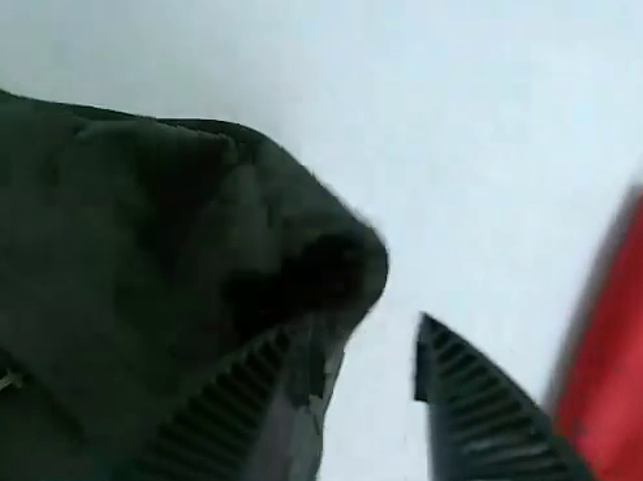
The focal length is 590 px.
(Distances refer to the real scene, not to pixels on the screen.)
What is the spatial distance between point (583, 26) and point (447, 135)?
0.067 m

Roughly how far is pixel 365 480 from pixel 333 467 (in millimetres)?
12

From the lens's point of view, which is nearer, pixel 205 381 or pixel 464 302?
pixel 205 381

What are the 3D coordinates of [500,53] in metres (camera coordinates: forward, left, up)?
(0.210, -0.064, 0.067)

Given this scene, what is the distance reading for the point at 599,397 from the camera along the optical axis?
192 mm

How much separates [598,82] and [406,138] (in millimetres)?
76

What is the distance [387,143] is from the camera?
8.05 inches

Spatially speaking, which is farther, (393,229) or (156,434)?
(393,229)

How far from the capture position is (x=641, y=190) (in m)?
0.213

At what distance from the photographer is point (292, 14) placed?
20.3 centimetres

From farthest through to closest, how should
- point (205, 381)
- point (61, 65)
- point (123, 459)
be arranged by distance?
1. point (61, 65)
2. point (205, 381)
3. point (123, 459)

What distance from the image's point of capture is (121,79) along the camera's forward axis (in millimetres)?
196

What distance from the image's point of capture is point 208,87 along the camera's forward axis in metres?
0.199

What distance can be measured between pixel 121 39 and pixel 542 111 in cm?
14.7

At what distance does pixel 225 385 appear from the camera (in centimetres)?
10.6

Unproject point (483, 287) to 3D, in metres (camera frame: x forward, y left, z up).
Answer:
(0.206, -0.058, -0.017)

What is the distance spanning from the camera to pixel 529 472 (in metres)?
0.082

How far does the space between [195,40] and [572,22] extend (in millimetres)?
135

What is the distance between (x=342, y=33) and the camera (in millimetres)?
204

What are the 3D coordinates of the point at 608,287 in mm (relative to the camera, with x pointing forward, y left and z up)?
(205, -103, -17)

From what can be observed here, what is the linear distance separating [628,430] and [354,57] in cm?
15.6

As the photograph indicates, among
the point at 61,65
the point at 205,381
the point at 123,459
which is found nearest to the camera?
the point at 123,459

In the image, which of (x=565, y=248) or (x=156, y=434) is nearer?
(x=156, y=434)
